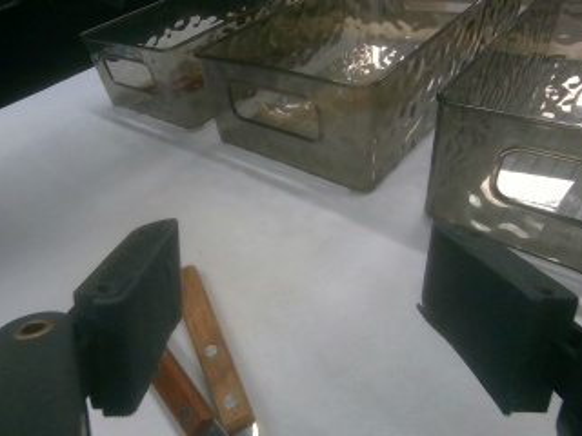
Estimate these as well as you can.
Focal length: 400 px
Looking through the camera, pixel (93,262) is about 250 mm away.
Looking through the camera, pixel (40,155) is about 367 mm away.
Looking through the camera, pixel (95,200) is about 301 mm away.
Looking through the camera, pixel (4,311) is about 228 mm away.
